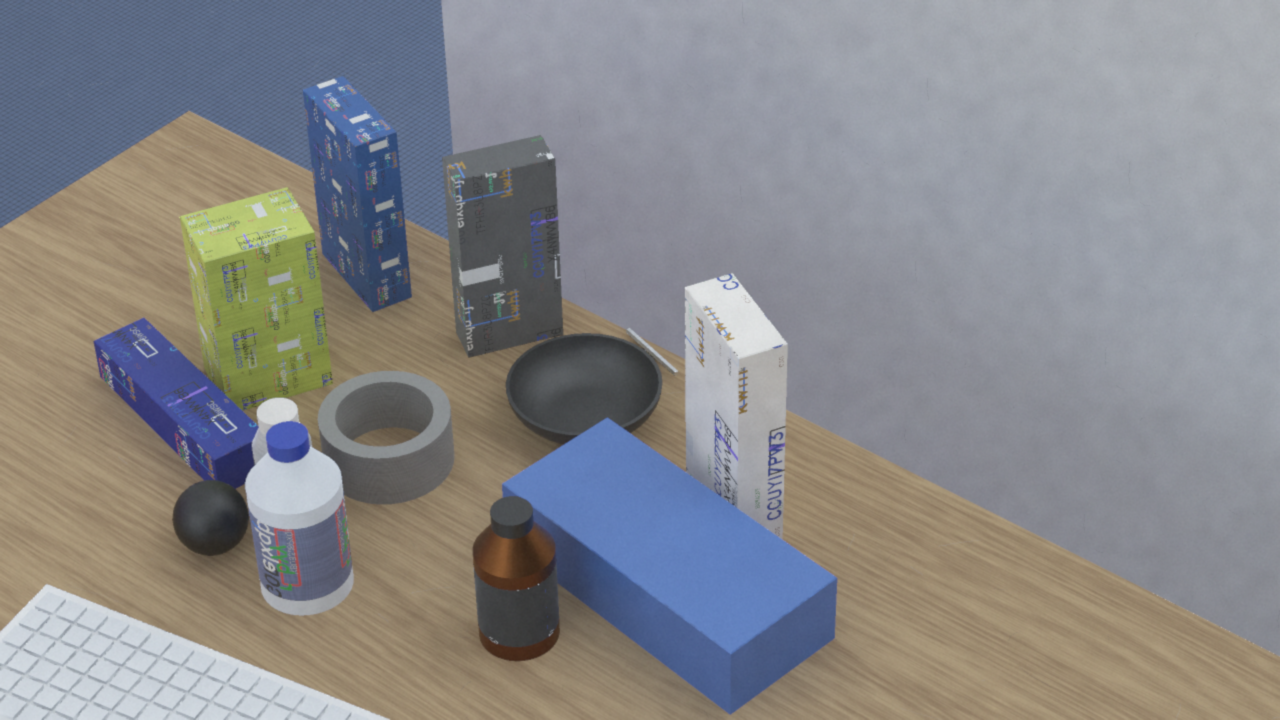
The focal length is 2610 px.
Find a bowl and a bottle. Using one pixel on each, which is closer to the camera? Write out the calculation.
Bowl: at (583, 385), depth ≈ 210.3 cm
Bottle: at (299, 524), depth ≈ 185.7 cm
Compare the depths: 185.7 < 210.3
Closer: bottle
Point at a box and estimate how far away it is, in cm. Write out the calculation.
Location: (504, 245)
Edge pixels: (449, 250), (558, 242)
Apparent size = √((558 − 449)² + (250 − 242)²) = 109 px
Real size ≈ 8.8 cm
Distance from the camera = focal length × real size ÷ apparent size = 2610 × 8.8 ÷ 109 = 210.7 cm
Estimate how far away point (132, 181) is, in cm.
233.3
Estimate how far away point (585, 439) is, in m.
1.96
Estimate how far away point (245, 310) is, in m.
2.03
